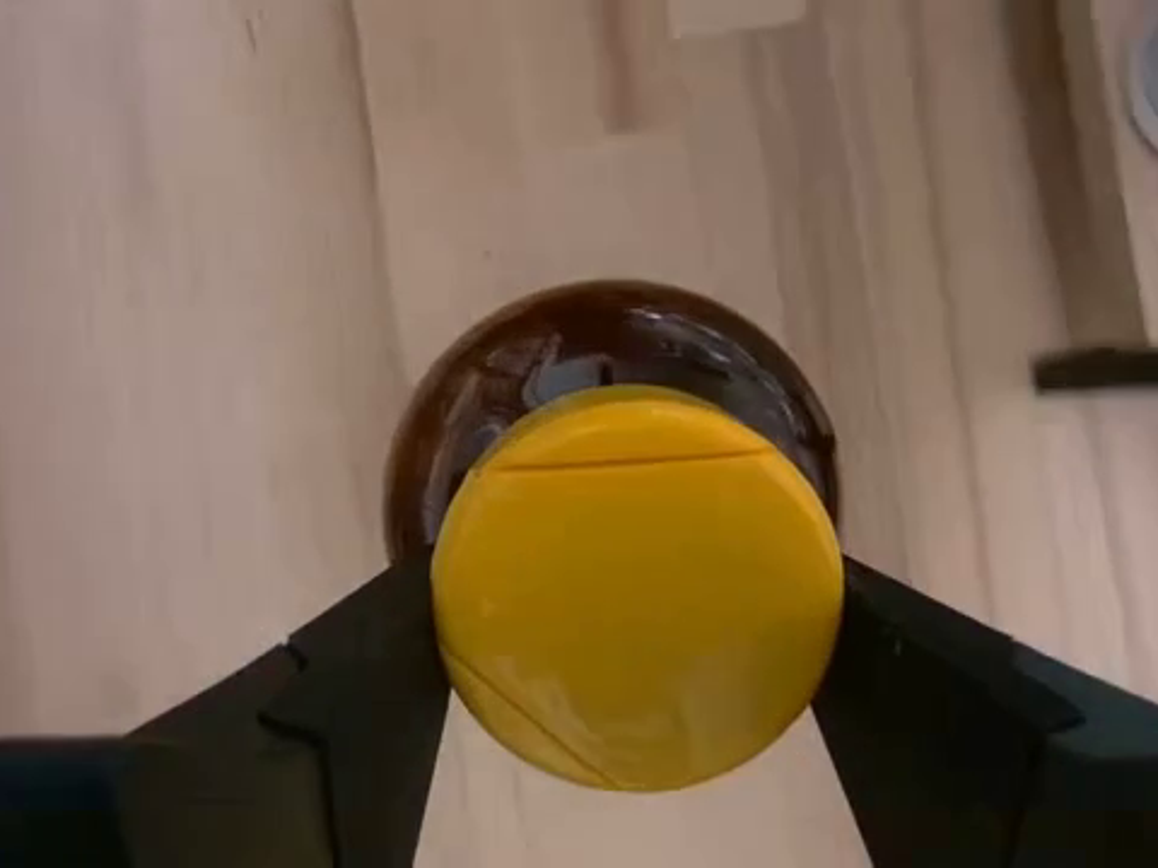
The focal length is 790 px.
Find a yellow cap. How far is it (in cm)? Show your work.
Location: (638, 570)
Edges: (493, 450), (778, 735)
Size in pixels = sqrt((778 - 493)**2 + (735 - 450)**2) = 403 px
Actual size ~ 4.5 cm
Distance = focal length * actual size / size in pixels = 790 * 4.5 / 403 = 8.8 cm
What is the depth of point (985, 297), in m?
0.23
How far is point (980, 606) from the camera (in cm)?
23.1
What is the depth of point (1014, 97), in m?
0.23
